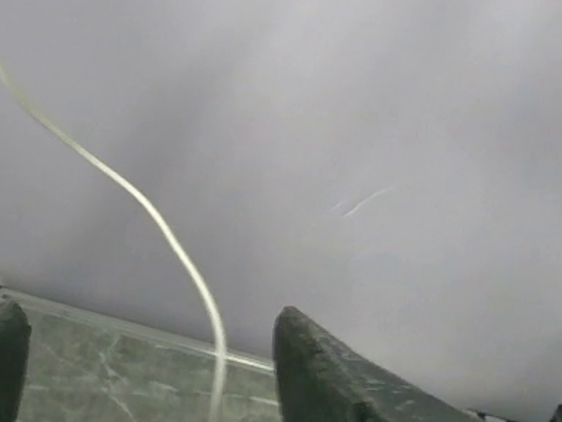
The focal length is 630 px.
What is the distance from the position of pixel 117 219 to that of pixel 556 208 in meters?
0.45

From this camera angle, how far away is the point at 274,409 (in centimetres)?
66.0

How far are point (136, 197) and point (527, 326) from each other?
0.43 meters

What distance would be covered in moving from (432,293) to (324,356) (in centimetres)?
59.9

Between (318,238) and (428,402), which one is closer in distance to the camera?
(428,402)

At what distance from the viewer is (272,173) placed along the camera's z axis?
65.5 centimetres

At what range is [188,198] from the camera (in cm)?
69.0

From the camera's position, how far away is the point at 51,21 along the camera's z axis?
24.45 inches

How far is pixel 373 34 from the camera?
1.878 feet

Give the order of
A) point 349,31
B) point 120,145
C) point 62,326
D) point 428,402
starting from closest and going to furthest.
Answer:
point 428,402, point 349,31, point 120,145, point 62,326

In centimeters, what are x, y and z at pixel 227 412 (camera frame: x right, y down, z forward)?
(-5.7, 21.0, 64.8)

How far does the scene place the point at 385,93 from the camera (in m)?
0.59

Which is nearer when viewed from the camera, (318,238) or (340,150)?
(340,150)

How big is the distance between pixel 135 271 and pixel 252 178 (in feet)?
0.68

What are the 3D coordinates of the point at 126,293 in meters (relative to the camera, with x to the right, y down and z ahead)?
(-0.196, 0.104, 0.777)

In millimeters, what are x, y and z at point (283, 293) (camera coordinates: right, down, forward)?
(0, 94, 725)

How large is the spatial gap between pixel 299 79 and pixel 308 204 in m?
0.13

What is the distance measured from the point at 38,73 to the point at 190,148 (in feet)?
0.60

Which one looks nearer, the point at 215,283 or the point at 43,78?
the point at 43,78

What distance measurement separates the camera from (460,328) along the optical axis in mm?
699

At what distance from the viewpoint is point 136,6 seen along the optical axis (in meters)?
0.60

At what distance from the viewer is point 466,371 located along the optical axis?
725 mm

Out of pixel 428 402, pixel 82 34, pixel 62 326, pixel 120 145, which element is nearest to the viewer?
pixel 428 402
